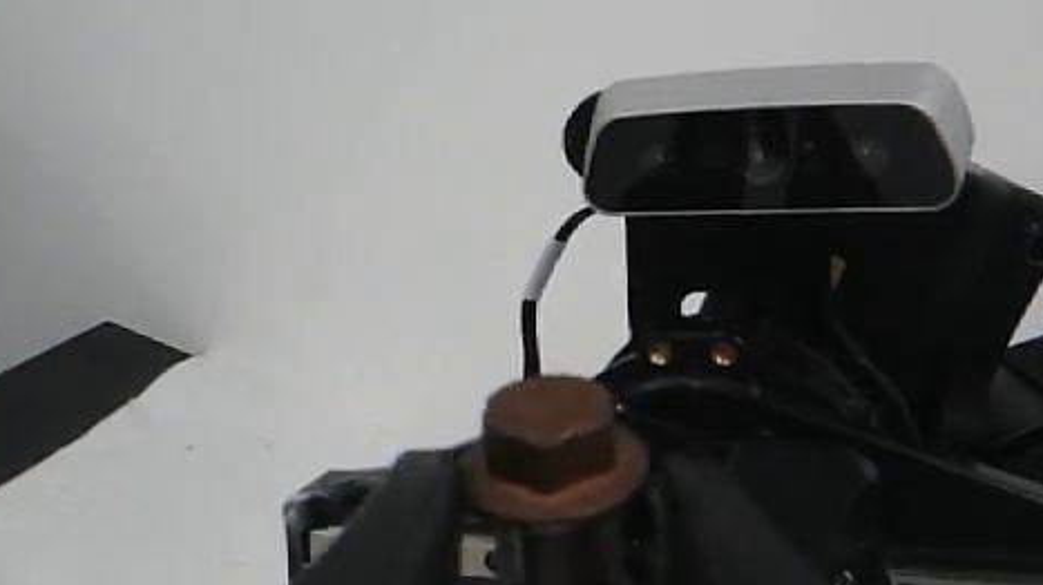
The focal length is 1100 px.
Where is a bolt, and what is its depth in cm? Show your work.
Position in the image: (550, 438)
Edges: (483, 434), (613, 434)
Span in the image = 613 - 483 = 130 px
Actual span ≈ 1.3 cm
Depth = focal length · actual span / span in the image = 1100 · 1.3 / 130 = 11.0 cm
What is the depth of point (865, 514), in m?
0.182
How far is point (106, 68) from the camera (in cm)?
70.8
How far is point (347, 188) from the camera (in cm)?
69.9
